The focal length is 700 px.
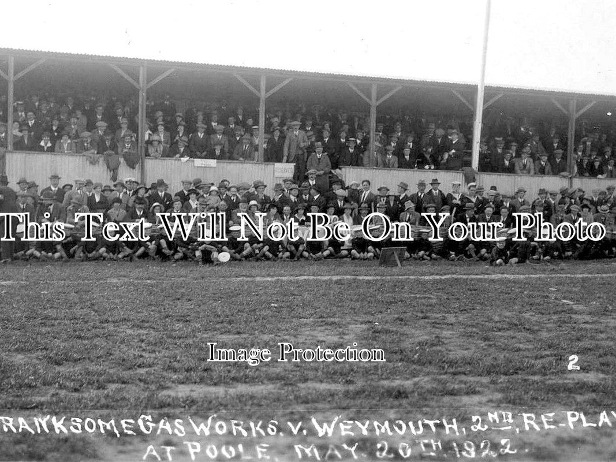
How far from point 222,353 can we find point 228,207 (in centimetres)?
277

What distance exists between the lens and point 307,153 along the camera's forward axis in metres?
13.3

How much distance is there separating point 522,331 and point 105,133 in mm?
9613

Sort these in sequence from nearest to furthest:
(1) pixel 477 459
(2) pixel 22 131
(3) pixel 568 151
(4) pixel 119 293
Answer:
(1) pixel 477 459
(4) pixel 119 293
(3) pixel 568 151
(2) pixel 22 131

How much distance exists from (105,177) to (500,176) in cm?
642

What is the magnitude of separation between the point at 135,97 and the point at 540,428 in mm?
12522

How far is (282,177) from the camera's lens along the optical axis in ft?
43.1

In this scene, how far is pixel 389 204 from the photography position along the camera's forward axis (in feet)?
25.4

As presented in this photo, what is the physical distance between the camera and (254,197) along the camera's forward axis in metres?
8.33

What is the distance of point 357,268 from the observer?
7.28 m

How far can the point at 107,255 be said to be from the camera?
20.8 feet

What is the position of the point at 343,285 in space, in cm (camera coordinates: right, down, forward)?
(37, 56, 723)

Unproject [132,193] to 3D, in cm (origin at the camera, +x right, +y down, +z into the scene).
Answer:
(-193, -42, 771)

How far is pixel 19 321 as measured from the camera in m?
5.52

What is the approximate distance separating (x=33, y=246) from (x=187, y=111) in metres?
8.60

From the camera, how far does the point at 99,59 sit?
1064 centimetres

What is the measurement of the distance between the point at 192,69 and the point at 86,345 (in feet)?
22.3

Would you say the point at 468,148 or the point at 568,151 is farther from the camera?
the point at 468,148

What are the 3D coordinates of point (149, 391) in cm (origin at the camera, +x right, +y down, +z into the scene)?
(-102, 104, 453)

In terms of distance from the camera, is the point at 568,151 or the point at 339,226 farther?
the point at 568,151

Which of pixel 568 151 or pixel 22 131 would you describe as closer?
pixel 568 151

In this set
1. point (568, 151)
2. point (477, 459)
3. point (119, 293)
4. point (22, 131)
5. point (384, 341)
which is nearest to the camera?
point (477, 459)

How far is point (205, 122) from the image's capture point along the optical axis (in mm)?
13827
